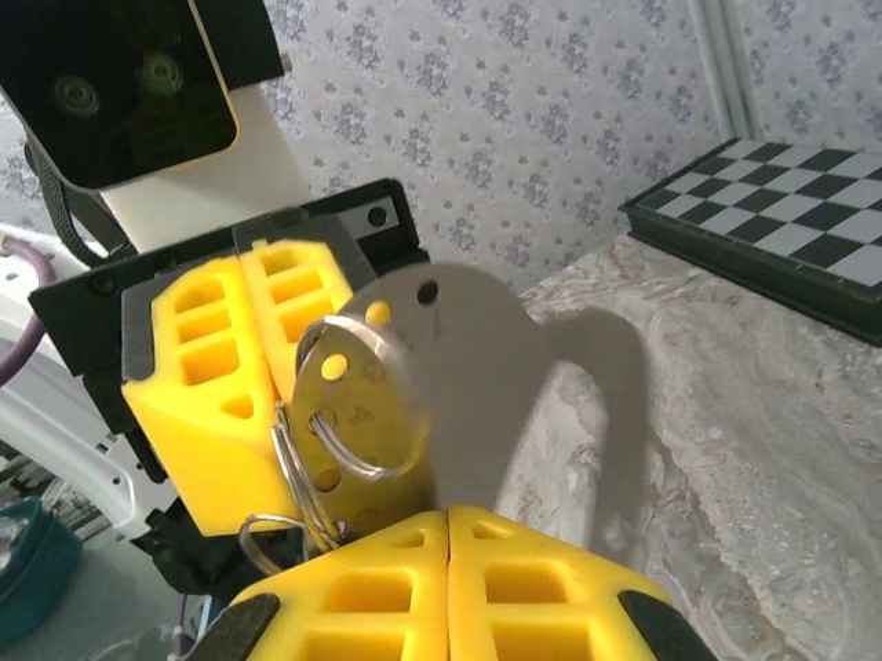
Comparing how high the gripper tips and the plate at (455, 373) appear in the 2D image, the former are lower.
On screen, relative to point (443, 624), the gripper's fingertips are higher.
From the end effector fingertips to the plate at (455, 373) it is 29 mm.
